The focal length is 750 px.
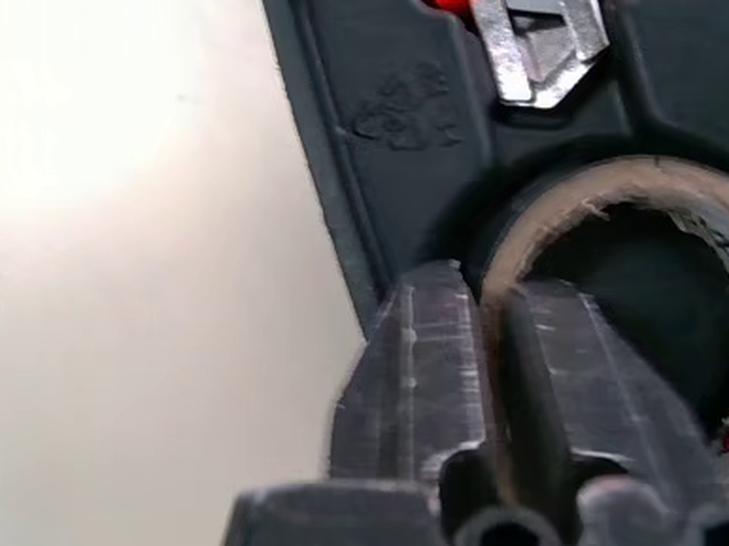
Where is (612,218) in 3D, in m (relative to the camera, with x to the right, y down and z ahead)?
(0.035, -0.008, 0.103)

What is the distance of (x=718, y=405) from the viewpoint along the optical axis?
0.103 metres

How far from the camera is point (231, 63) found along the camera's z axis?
14.1 cm

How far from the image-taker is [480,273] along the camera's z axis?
103 millimetres

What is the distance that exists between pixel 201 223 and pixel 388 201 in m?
0.041

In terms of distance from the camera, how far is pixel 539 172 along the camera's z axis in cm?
10.9

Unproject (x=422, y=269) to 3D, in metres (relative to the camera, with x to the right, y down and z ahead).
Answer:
(0.008, -0.001, 0.100)

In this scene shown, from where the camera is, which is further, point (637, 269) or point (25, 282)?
point (25, 282)

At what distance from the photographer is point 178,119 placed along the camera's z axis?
0.143m

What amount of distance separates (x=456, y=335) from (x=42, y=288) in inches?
3.81

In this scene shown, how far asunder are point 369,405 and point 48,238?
0.327 feet

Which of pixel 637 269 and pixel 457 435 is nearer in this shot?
pixel 457 435

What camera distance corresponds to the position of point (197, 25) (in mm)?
144

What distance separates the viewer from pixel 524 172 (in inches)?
4.29

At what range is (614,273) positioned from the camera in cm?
10.6

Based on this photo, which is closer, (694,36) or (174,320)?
(694,36)

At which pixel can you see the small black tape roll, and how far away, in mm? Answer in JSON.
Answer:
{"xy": [692, 318], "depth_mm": 103}

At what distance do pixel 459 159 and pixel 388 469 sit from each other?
0.194ft
